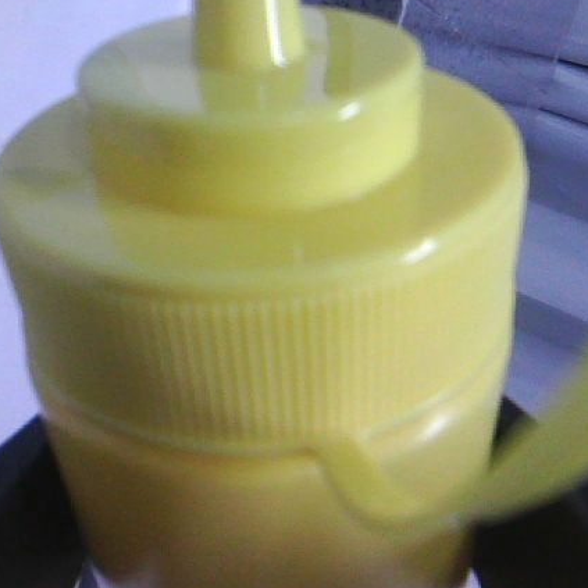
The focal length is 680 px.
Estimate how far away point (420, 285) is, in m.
0.065
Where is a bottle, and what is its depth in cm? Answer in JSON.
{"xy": [259, 232], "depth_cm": 6.6}
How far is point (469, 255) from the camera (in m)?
0.068
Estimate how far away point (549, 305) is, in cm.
89.5
